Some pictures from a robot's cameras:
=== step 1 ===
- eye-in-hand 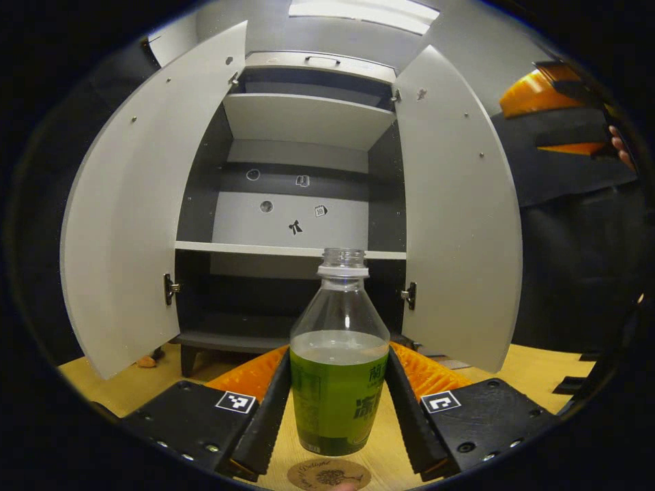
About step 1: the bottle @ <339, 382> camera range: 3.8 in.
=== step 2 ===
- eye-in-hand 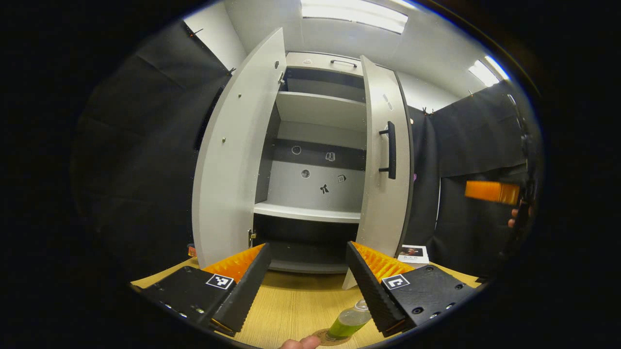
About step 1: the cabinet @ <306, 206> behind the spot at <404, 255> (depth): 9.6 in.
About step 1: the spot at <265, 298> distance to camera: 23.2 in.
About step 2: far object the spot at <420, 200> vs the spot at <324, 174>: The spot at <420, 200>.
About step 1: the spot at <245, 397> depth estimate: 2.7 in.
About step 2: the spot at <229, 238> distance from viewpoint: 9.5 in.
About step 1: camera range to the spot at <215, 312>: 20.0 in.
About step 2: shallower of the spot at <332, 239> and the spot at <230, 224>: The spot at <230, 224>.
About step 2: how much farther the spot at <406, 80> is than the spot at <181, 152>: 22.0 in.
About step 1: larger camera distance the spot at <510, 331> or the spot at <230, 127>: The spot at <230, 127>.
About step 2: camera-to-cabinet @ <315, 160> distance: 27.7 in.
